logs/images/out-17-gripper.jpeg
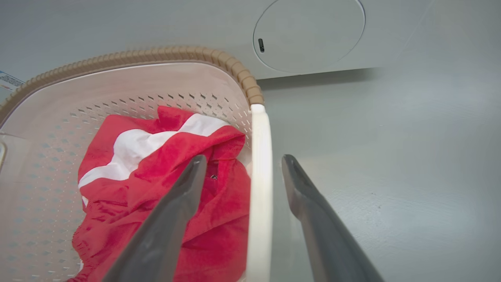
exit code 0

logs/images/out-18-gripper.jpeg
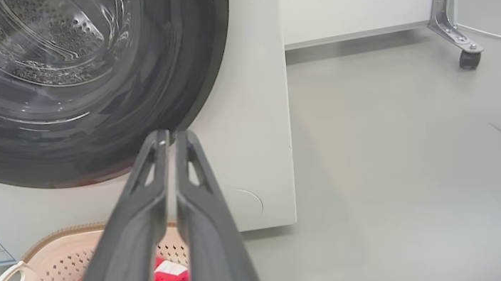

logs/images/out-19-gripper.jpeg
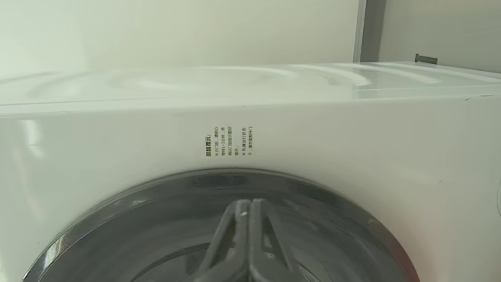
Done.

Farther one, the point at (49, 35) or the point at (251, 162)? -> the point at (49, 35)
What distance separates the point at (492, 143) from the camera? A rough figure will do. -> 407 millimetres
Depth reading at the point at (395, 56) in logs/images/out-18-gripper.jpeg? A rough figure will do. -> 1127 millimetres
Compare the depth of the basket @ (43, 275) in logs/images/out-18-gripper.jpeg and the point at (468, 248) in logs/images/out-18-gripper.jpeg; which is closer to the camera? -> the basket @ (43, 275) in logs/images/out-18-gripper.jpeg
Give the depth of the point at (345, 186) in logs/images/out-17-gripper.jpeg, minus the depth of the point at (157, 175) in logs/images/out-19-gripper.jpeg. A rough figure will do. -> -149 millimetres
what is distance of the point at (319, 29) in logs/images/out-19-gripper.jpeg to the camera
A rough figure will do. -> 972 millimetres
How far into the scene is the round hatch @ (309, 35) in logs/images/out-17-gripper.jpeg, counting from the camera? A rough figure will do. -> 199 millimetres
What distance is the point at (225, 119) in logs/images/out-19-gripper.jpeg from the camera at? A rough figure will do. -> 379 millimetres
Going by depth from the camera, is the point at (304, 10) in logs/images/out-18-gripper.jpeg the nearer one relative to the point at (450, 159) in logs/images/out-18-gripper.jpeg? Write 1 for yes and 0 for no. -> 0
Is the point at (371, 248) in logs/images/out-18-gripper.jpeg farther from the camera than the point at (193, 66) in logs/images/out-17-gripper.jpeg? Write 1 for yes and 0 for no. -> 1
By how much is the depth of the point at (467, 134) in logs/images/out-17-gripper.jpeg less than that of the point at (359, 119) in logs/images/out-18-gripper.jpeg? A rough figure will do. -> 691 millimetres
